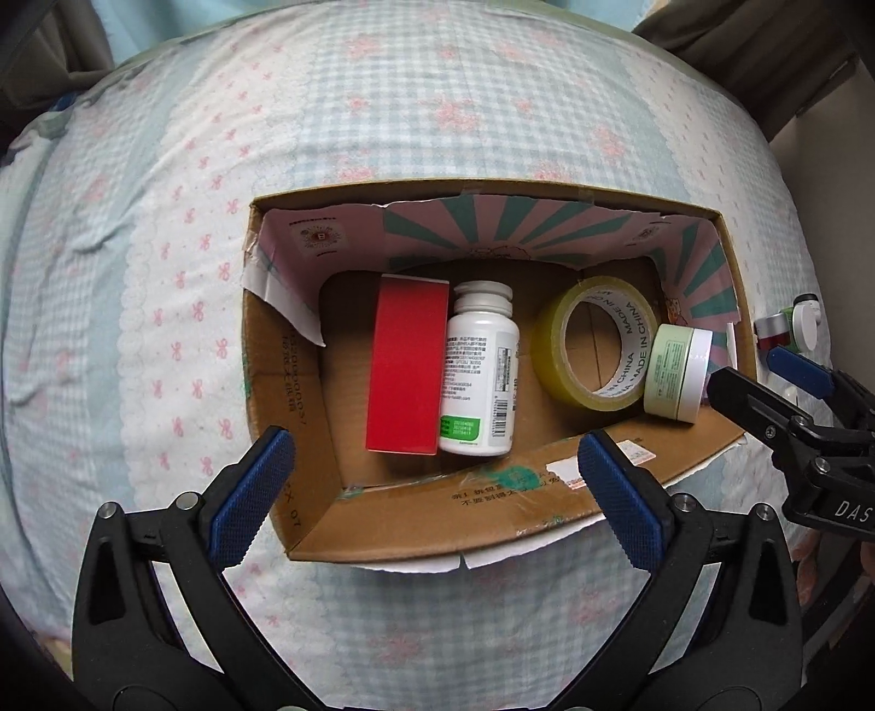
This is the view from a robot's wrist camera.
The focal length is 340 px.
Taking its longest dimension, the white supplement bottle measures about 4 in.
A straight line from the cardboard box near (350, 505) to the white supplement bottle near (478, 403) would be 4 in long.
